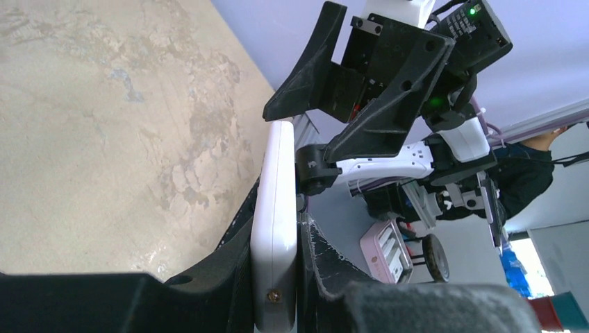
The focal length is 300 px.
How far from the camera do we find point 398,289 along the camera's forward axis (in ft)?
0.112

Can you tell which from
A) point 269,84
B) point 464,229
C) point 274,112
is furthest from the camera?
point 464,229

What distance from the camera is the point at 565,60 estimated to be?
607 mm

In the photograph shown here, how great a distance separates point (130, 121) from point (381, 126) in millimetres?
358

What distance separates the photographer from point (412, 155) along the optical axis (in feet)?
1.842

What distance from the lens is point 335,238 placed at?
760 millimetres

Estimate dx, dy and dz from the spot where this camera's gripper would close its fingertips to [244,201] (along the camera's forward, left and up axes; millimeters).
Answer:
(401, 92, -35)

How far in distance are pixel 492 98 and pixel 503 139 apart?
0.342 ft

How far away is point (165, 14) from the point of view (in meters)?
0.548

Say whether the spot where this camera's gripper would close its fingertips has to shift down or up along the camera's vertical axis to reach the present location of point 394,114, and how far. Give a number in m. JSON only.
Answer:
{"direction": "up", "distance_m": 0.070}

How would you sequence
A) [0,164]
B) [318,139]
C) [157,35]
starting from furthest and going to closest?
[318,139], [157,35], [0,164]

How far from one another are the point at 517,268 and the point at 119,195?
337.9 cm

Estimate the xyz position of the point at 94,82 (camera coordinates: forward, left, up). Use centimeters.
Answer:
(39.8, 27.7, 11.6)

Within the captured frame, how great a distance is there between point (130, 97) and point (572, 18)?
802 millimetres

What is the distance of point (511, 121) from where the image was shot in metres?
0.709

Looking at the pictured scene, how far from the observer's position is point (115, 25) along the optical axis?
45.5cm

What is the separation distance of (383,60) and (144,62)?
0.394 m

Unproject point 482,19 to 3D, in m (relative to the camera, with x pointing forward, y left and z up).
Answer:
(0.267, -0.166, 0.136)

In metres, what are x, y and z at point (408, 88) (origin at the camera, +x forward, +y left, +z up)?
(0.230, -0.084, 0.063)

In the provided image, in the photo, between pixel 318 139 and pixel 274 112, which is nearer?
pixel 274 112

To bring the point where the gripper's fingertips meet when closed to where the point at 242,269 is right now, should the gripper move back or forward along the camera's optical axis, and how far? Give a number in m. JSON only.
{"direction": "back", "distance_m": 0.067}

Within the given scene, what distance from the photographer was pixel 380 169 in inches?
21.80

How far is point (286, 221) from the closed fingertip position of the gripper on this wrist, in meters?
0.041

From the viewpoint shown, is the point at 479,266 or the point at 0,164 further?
the point at 479,266

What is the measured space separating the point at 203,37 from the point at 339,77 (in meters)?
0.446

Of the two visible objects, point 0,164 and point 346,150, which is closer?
point 346,150

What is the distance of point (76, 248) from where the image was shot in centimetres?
32.2
